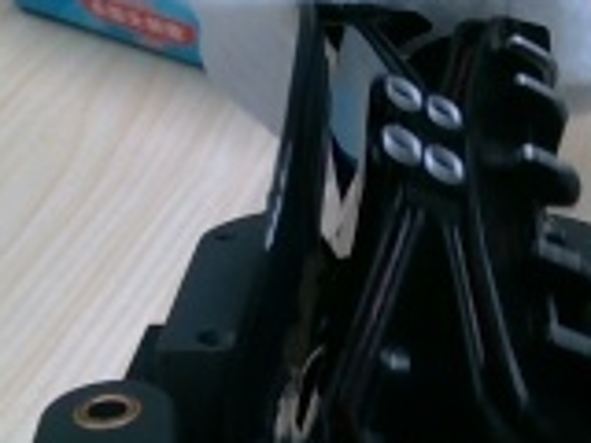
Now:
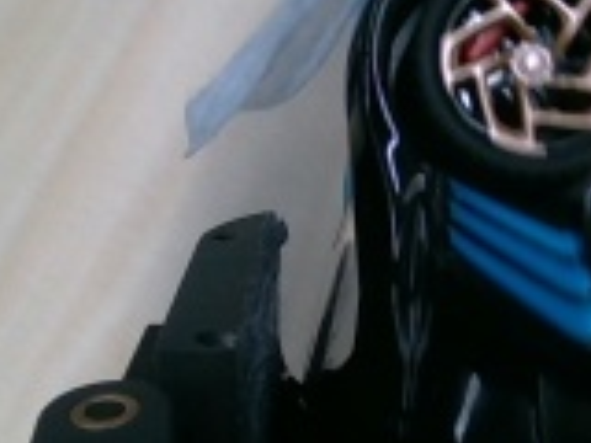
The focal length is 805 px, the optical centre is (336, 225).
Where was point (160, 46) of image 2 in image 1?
hidden
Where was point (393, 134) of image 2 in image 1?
moved
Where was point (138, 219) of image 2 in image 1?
out of view
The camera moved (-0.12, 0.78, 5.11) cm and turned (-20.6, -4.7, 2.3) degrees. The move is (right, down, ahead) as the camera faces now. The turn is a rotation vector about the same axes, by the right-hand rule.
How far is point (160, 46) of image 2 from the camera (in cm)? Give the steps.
In image 1: hidden, so can't triangulate
Depth by eye ≈ 18.9 cm
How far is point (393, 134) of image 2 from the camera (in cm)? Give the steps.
In image 1: it moved, so can't triangulate
Depth by eye ≈ 8.5 cm
